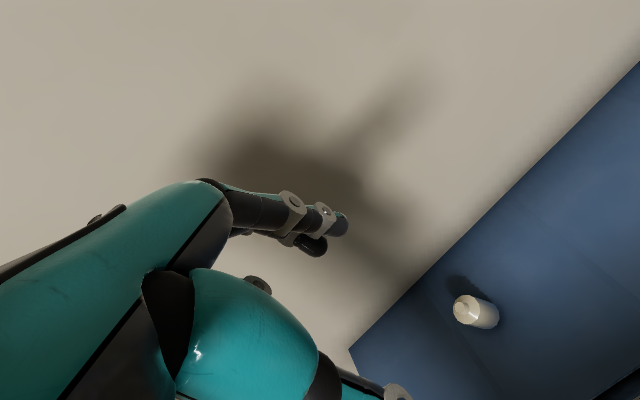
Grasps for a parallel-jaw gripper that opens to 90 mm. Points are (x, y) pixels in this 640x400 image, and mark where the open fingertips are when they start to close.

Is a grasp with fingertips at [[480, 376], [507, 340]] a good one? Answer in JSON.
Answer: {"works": false, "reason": "misses"}

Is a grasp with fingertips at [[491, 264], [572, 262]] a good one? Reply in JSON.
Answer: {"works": false, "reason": "misses"}

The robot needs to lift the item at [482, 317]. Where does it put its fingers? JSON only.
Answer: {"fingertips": [[474, 341], [485, 286]]}

